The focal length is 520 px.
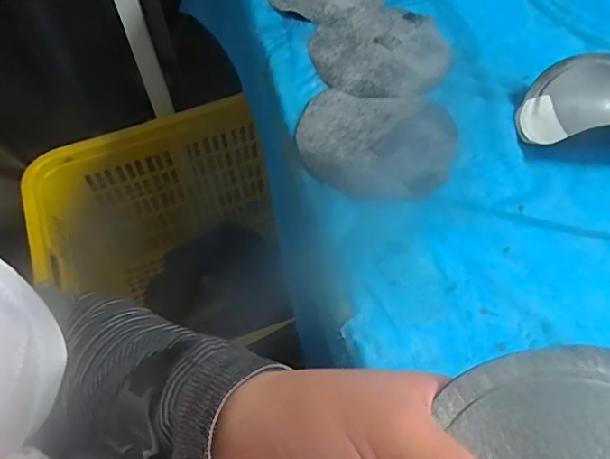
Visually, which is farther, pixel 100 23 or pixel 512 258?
pixel 100 23

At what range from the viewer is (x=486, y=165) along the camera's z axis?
48.0 centimetres

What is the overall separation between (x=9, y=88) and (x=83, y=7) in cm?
32.4

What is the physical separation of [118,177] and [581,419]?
1050 mm

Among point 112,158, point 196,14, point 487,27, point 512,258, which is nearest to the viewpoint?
point 512,258

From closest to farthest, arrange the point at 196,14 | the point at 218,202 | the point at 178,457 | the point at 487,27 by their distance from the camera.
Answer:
the point at 178,457
the point at 487,27
the point at 196,14
the point at 218,202

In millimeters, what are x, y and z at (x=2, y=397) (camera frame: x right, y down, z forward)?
(-144, 80, 247)

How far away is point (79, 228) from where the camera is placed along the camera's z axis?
3.704 ft

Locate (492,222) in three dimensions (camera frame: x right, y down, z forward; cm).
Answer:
(16.0, -0.6, 44.2)

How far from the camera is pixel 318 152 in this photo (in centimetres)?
48.8

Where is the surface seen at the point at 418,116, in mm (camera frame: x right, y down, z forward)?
(112, -112, 512)

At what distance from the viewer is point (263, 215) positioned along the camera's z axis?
1.377 metres

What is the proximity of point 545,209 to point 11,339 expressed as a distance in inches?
16.23

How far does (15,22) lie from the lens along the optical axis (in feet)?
3.384

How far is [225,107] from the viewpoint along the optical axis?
1078mm

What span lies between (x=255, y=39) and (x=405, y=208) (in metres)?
0.291

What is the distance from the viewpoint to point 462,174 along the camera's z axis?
473 mm

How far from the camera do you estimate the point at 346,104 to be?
52.4 cm

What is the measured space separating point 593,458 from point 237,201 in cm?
120.6

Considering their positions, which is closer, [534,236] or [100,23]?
[534,236]

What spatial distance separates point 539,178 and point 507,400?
0.328 metres

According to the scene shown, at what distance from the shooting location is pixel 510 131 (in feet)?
1.646

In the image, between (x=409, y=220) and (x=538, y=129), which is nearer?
(x=409, y=220)
